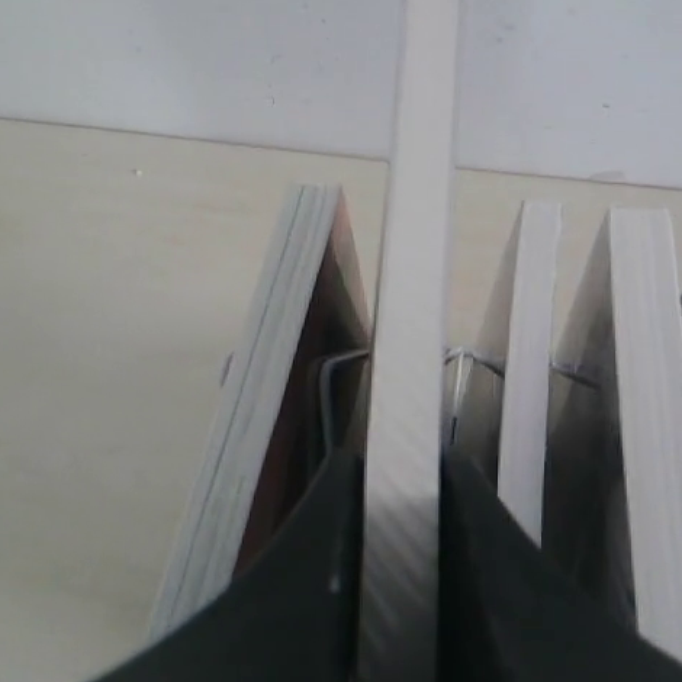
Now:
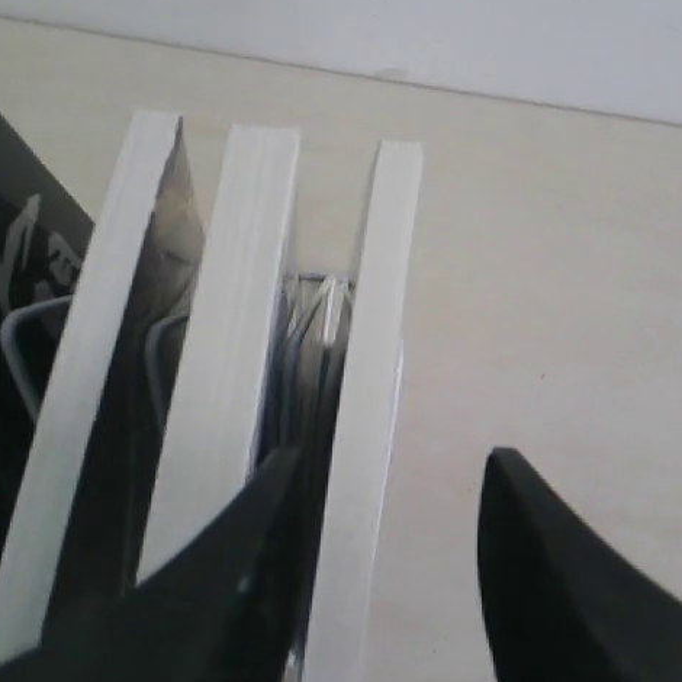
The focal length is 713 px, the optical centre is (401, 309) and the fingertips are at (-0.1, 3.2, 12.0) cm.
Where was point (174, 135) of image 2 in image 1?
[560, 221]
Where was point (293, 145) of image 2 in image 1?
[664, 220]
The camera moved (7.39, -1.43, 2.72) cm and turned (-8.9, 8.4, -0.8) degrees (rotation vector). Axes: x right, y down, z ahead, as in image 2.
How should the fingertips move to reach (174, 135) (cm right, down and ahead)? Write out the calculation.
Same point in image 1: (560, 221)
Lens distortion: small
Without the rotation = (560, 221) rotated by (8.9, -8.4, 0.8) degrees = (458, 110)
Disparity in x = 458 − 174 = 284 px
Pixels from centre = 458 − 401 = 57 px
Depth = (focal length × move right − pixels from centre × move ahead) / disparity = (713 × 7.39 − 57 × 2.72) / 284 = (5269.07 − 155.04) / 284 = 5114.03 / 284 = 18.0 cm
Right of the camera = (x − centre x) × depth / focal length = (174 − 401) × 18.0 / 713 = -5.7 cm
Down from the camera = (y − centre y) × depth / focal length = (135 − 309) × 18.0 / 713 = -4.4 cm
From the fingertips = (right, down, depth) − fingertips = (-5.7, -4.4, 18.0) − (-0.1, 3.2, 12.0) = (-5.6, -7.6, 6.0) cm
Between the fingers? no
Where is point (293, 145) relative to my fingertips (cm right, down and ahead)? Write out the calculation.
Same point in image 1: (664, 220)
Lens distortion: small
Without the rotation = (664, 220) rotated by (8.9, -8.4, 0.8) degrees = (559, 113)
Disparity in x = 559 − 293 = 266 px
Pixels from centre = 559 − 401 = 158 px
Depth = (focal length × move right − pixels from centre × move ahead) / disparity = (713 × 7.39 − 158 × 2.72) / 266 = (5269.07 − 429.76) / 266 = 4839.31 / 266 = 18.2 cm
Right of the camera = (x − centre x) × depth / focal length = (293 − 401) × 18.2 / 713 = -2.8 cm
Down from the camera = (y − centre y) × depth / focal length = (145 − 309) × 18.2 / 713 = -4.2 cm
From the fingertips = (right, down, depth) − fingertips = (-2.8, -4.2, 18.2) − (-0.1, 3.2, 12.0) = (-2.7, -7.4, 6.2) cm
Between the fingers? no
